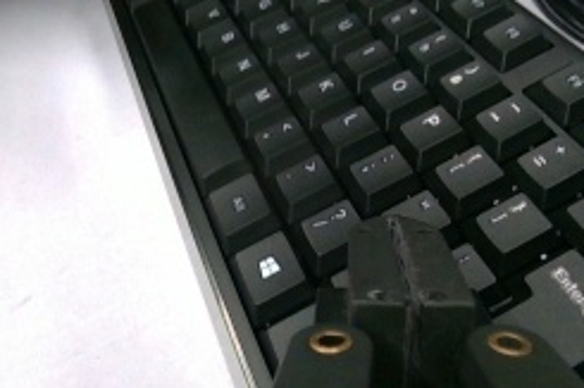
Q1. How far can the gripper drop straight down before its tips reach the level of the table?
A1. 3 centimeters.

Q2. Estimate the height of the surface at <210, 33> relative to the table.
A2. 2 centimeters.

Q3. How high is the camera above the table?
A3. 13 centimeters.

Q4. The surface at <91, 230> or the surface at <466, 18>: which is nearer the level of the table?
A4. The surface at <91, 230>.

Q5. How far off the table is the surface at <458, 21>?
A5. 2 centimeters.

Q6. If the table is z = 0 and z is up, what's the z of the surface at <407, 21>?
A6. 2 centimeters.

